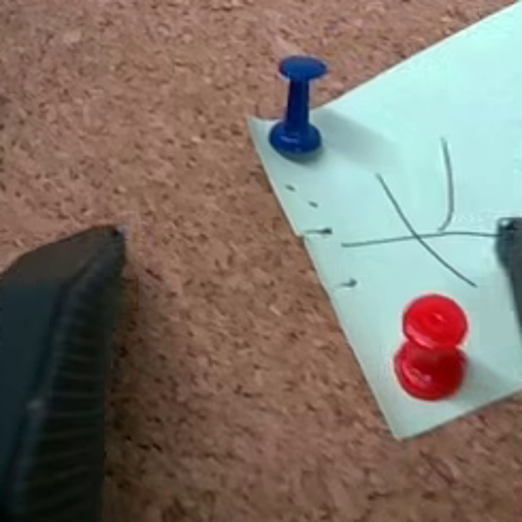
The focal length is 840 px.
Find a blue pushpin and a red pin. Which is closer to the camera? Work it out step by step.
Blue pushpin: pixel (295, 137), depth ≈ 11.7 cm
Red pin: pixel (433, 365), depth ≈ 9.4 cm
Compare the depths: 9.4 < 11.7
Closer: red pin
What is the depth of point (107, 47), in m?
0.137
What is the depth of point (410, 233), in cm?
11.0
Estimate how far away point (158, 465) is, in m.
0.091
